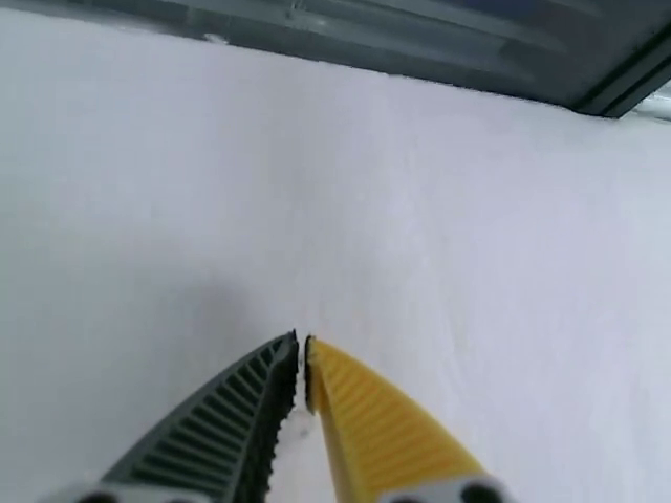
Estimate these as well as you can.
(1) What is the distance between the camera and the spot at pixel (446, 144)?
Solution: about 0.248 m
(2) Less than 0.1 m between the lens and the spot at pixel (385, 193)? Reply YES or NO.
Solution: NO
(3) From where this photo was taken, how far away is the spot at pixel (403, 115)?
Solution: about 0.245 m
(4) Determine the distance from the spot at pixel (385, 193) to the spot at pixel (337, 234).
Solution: about 0.035 m
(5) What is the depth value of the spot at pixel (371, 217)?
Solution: about 0.214 m
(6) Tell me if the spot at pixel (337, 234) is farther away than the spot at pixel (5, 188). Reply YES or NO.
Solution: YES
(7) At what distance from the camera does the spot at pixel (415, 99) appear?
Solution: about 0.253 m
